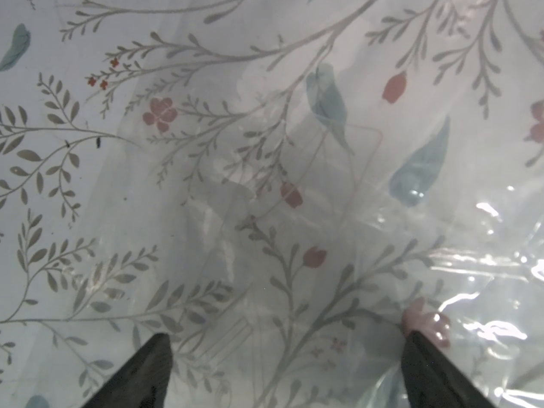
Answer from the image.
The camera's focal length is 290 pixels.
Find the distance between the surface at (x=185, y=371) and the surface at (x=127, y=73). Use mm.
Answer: 121 millimetres
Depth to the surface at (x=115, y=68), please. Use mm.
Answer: 129 millimetres
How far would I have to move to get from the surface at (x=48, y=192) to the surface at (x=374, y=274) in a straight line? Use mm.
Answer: 148 millimetres
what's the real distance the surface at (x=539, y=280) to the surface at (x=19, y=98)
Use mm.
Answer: 227 millimetres
